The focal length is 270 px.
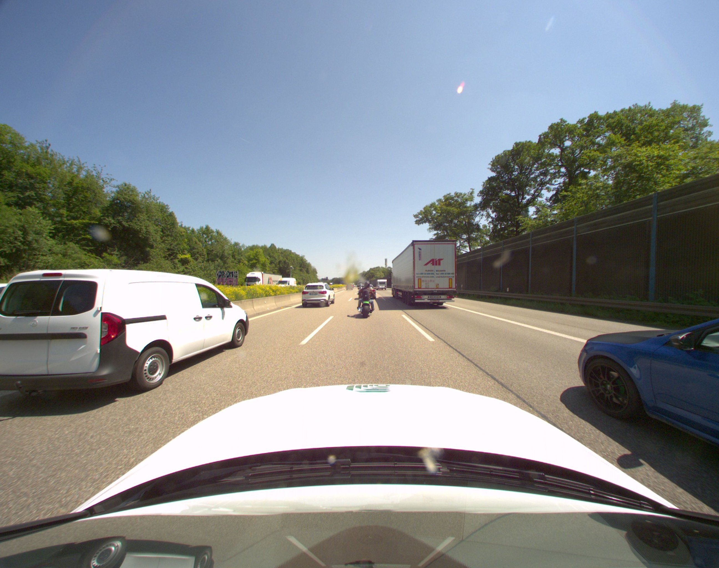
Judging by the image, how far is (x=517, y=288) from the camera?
20.6m

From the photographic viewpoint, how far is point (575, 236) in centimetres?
1502

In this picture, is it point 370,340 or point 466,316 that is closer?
point 370,340

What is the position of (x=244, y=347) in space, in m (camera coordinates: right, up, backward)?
(-2.98, -1.59, -6.68)

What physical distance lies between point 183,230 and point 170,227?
5180mm

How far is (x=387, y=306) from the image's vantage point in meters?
17.8

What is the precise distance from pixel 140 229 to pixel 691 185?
171 ft

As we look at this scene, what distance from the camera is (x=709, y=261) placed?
9077 mm

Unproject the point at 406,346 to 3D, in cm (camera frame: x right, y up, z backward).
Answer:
(100, -150, -636)

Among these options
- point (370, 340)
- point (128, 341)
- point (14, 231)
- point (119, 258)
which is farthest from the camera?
point (119, 258)

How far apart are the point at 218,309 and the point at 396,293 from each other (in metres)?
22.1

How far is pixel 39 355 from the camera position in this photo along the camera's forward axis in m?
2.72

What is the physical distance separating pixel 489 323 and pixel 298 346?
695 centimetres

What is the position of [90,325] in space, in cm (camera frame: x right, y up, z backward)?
(-319, -50, -313)

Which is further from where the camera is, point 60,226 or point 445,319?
point 60,226

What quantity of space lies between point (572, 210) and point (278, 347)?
36.0 meters

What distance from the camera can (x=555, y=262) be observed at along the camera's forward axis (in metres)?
16.4

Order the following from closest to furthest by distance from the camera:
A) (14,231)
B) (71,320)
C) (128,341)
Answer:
(71,320), (128,341), (14,231)

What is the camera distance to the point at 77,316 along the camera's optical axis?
3064 mm

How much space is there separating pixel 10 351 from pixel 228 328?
3.79 metres

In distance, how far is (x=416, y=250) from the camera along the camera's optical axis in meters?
15.4

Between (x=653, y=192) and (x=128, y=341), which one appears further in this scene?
(x=653, y=192)

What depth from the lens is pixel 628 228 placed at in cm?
1191
